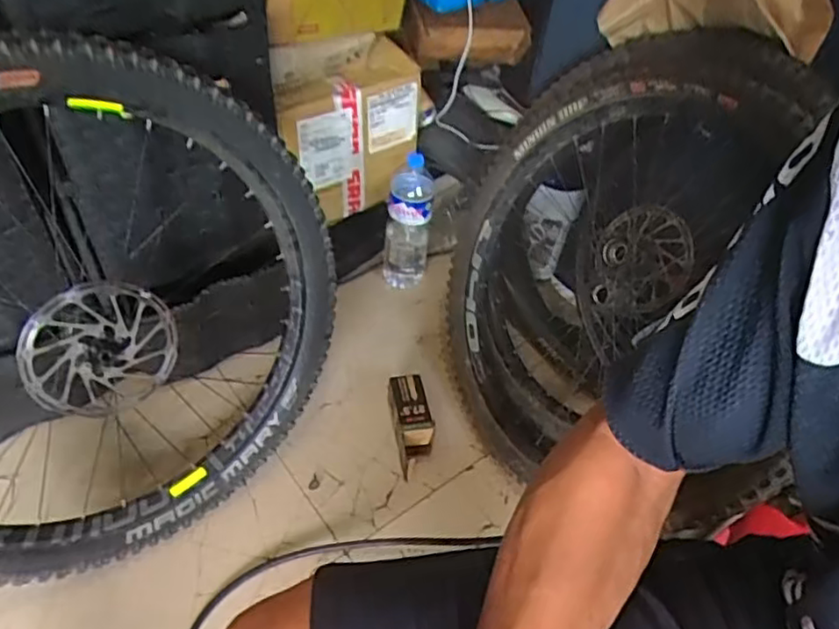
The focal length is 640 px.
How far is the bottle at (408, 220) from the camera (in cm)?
129.1
